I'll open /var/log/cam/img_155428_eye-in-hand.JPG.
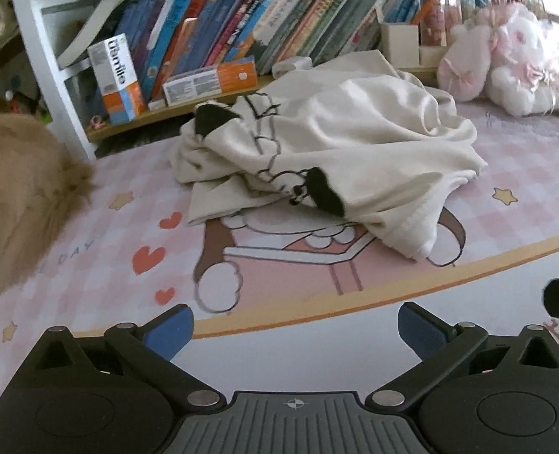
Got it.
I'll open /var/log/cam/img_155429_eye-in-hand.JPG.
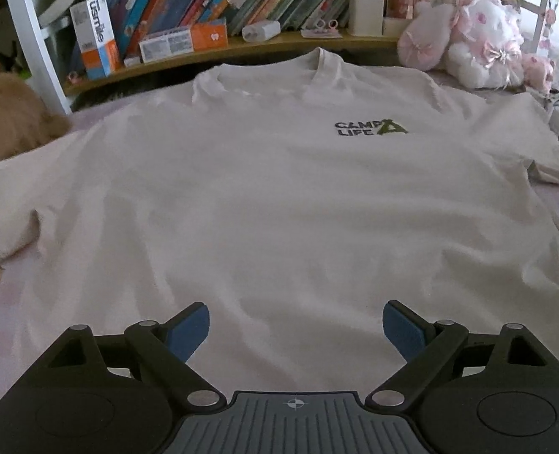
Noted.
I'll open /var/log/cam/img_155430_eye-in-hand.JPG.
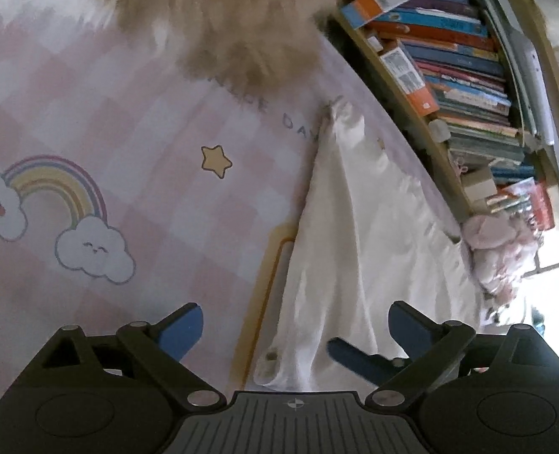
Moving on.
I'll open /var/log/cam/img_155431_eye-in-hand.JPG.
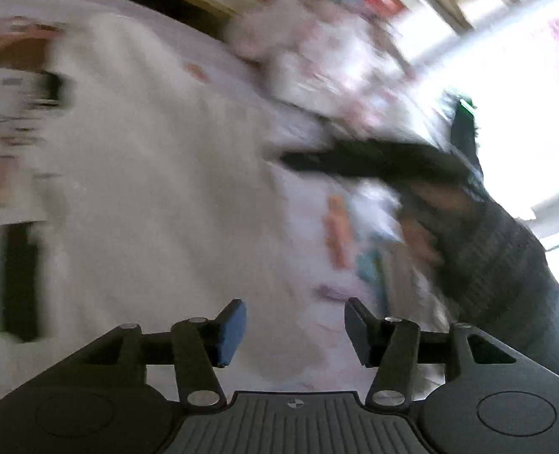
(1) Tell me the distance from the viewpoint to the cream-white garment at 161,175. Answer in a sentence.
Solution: The cream-white garment at 161,175 lies at roughly 10.2 in from the camera.
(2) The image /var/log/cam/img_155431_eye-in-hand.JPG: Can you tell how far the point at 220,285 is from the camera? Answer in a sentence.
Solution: The picture puts the point at 220,285 at a depth of 10.1 in.
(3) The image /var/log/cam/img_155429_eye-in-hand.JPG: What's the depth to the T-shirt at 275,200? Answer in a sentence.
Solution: Seen from the camera, the T-shirt at 275,200 lies at a depth of 10.0 in.
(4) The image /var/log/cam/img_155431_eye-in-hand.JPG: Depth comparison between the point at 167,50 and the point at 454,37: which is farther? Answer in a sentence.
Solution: Of the point at 167,50 and the point at 454,37, the one sitting further away is the point at 454,37.
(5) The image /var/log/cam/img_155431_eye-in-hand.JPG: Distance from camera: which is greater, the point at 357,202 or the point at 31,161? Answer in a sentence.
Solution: Measured from the camera, the farther of the point at 357,202 and the point at 31,161 is the point at 357,202.
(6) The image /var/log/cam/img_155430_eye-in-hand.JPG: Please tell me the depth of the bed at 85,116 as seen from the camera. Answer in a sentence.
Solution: The bed at 85,116 sits 5.6 in from the camera.
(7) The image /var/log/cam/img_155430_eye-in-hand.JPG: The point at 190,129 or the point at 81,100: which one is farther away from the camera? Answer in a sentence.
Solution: Ranking the point at 190,129 and the point at 81,100 by depth, the farther comes out as the point at 190,129.
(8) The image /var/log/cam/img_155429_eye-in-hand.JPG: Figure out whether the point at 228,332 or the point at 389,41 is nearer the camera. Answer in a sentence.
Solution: Looking at the point at 389,41 and the point at 228,332, what sits nearer the lens is the point at 228,332.
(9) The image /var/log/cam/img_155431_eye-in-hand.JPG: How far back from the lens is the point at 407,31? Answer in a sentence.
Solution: The distance from the camera to the point at 407,31 comes out to 20.5 in.
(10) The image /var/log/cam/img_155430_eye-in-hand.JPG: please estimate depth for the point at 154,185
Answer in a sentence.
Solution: The camera is separated from the point at 154,185 by 6.5 in.
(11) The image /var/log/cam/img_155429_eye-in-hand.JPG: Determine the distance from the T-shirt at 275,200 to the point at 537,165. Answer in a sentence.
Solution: Taking depth into account, the T-shirt at 275,200 and the point at 537,165 are 11.0 in apart.
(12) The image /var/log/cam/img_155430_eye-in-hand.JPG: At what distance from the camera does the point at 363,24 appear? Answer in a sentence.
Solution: The distance from the camera to the point at 363,24 is 16.2 in.
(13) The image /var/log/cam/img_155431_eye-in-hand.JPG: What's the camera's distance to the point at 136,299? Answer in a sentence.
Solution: The point at 136,299 has a depth from the camera of 7.9 in.
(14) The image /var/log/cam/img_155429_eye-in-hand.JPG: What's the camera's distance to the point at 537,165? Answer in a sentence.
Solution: The point at 537,165 sits 9.8 in from the camera.
